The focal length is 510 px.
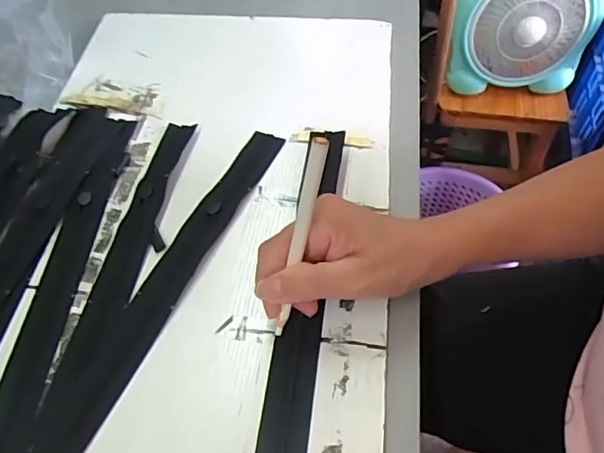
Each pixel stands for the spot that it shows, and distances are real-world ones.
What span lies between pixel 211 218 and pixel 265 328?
9.8cm

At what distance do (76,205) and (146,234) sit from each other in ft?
0.216

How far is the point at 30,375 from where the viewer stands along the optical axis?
333mm

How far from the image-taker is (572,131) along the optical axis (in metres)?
1.109

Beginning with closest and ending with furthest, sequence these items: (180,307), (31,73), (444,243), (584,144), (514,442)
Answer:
1. (444,243)
2. (180,307)
3. (514,442)
4. (31,73)
5. (584,144)

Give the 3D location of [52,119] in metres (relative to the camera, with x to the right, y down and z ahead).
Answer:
(-0.230, -0.099, 0.469)

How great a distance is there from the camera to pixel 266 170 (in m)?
0.427

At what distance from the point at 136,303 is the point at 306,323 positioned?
12.2 cm

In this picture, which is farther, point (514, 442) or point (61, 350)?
point (514, 442)

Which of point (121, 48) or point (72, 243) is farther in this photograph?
point (121, 48)

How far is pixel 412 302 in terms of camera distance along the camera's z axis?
35.6 centimetres

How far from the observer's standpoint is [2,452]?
309 millimetres

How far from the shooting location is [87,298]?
1.203ft

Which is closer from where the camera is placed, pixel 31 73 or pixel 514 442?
pixel 514 442

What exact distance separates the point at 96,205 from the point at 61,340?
0.111 metres

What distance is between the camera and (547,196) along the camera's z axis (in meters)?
0.351

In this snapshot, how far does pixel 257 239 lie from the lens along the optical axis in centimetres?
39.5

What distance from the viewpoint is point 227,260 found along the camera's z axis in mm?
382

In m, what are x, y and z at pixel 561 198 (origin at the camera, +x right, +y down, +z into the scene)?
(0.177, -0.019, 0.347)

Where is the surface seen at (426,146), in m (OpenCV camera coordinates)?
(0.242, -0.155, 0.992)

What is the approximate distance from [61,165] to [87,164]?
0.070 ft

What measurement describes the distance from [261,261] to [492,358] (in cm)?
25.6

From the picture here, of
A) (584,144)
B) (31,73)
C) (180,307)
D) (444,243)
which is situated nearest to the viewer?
(444,243)
